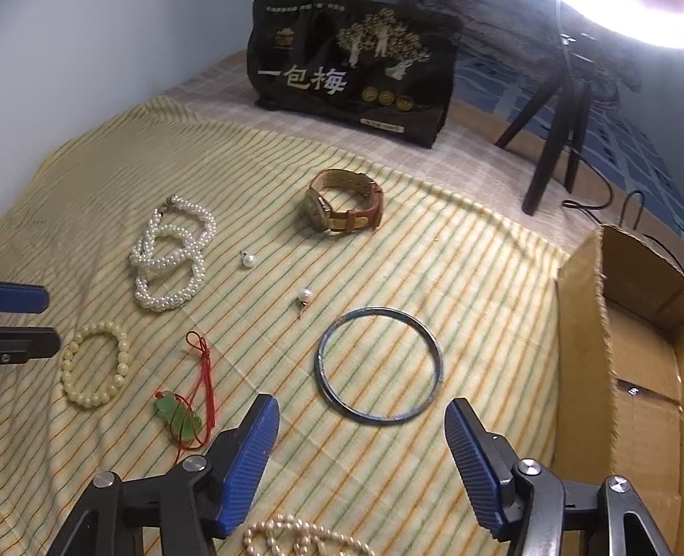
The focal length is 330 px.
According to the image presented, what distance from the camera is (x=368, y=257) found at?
222 mm

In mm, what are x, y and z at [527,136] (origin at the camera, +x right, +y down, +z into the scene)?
(263, -214, 393)

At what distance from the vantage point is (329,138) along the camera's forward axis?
320 mm

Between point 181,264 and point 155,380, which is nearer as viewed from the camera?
point 155,380

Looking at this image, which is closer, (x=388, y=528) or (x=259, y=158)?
(x=388, y=528)

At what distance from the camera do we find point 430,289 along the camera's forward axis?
21.0 centimetres

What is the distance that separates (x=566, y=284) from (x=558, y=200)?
0.169 meters

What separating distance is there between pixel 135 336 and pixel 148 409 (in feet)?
0.163

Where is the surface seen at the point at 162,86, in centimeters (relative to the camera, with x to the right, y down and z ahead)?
(-29.7, -32.3, 41.6)

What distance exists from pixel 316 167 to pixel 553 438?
0.898 feet

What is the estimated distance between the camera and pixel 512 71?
0.753 metres

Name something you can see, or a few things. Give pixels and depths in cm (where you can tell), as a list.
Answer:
- small pearl strand [312, 549]
- dark bangle [378, 365]
- black printed bag [352, 71]: 30.0 cm
- open cardboard box [645, 370]
- brown-strapped watch [346, 202]: 25.8 cm
- tripod [559, 122]: 24.0 cm

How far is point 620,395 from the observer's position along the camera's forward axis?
0.524 ft

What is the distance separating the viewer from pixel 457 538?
0.118 m

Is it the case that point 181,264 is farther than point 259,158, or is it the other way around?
point 259,158

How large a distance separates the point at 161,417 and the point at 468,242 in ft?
0.778

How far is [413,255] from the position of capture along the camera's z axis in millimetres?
226

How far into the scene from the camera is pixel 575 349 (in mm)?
155
